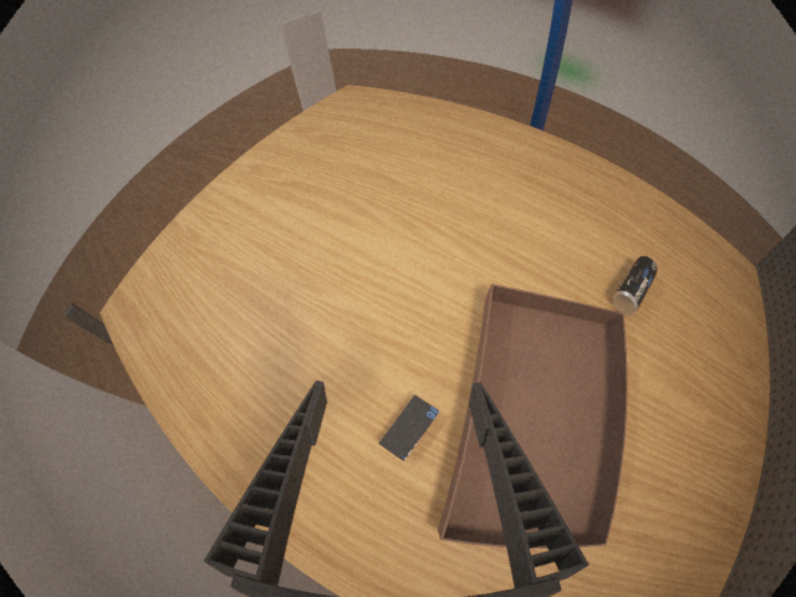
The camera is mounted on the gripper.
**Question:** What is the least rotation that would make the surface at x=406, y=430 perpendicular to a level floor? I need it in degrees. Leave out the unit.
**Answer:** 90

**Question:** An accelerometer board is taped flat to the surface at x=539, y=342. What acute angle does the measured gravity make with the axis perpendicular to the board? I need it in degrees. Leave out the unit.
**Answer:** 0

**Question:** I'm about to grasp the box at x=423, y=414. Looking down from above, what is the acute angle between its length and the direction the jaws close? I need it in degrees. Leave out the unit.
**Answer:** 55

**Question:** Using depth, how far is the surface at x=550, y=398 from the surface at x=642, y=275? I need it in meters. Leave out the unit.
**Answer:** 0.289

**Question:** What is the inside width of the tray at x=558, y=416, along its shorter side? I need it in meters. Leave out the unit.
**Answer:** 0.229

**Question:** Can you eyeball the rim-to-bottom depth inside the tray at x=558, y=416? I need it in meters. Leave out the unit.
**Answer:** 0.043

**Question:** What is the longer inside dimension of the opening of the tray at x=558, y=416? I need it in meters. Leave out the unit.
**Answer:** 0.349

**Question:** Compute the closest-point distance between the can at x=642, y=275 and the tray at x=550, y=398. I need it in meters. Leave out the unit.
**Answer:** 0.035

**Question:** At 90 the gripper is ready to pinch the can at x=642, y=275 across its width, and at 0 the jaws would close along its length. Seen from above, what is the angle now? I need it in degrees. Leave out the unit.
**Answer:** 39

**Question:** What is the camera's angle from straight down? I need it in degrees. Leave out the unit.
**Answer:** 28

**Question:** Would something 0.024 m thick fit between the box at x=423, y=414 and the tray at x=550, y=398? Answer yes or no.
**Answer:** yes

